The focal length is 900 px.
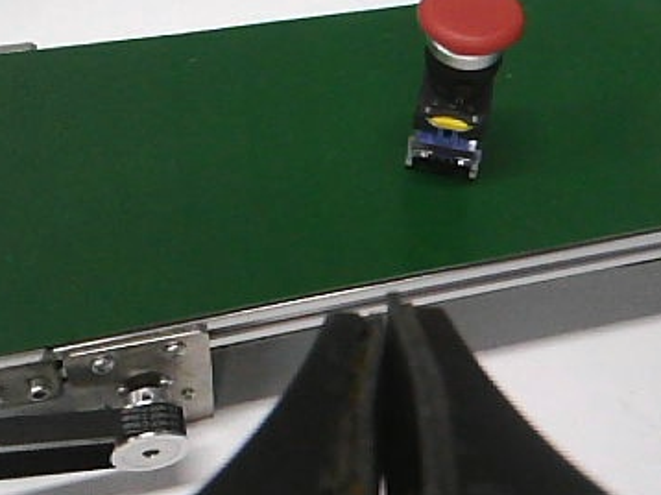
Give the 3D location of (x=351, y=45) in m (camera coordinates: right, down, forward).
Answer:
(0.009, -0.092, 0.405)

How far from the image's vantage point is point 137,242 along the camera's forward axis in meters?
0.342

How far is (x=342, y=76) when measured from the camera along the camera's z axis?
15.51 inches

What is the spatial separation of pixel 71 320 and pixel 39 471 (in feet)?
0.176

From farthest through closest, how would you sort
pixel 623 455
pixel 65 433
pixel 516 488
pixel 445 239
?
pixel 623 455, pixel 445 239, pixel 65 433, pixel 516 488

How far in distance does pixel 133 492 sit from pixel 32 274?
9.3 centimetres

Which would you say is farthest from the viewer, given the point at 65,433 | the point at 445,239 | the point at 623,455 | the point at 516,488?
the point at 623,455

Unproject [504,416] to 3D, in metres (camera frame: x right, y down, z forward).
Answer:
(0.017, 0.016, 0.090)

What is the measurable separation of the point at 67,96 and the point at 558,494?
34.4 cm

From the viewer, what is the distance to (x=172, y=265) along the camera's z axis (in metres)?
0.337

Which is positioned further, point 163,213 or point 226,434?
point 226,434

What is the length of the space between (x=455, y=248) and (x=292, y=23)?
142mm

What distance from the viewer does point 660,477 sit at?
1.195ft

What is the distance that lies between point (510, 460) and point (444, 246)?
264mm

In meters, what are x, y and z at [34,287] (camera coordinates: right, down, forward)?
(-0.104, 0.013, 0.330)

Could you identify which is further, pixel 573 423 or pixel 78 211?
pixel 573 423

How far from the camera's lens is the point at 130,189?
0.357 m

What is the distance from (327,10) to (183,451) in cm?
28.2

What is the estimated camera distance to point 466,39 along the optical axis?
0.290 metres

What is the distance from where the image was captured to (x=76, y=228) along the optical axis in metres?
0.345

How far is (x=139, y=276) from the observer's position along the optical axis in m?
0.334

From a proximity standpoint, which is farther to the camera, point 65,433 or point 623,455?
point 623,455

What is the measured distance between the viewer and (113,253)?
339 mm
